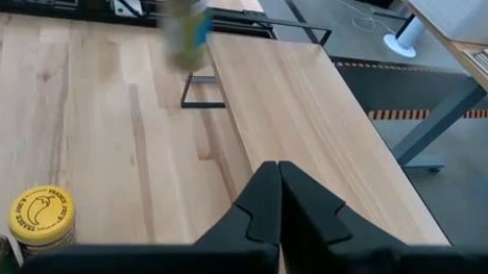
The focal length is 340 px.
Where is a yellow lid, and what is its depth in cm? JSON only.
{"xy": [42, 214], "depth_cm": 28.5}
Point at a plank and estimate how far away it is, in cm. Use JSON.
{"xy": [301, 122], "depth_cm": 40.8}
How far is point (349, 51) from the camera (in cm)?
264.1
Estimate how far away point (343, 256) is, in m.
0.054
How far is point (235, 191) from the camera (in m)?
0.494
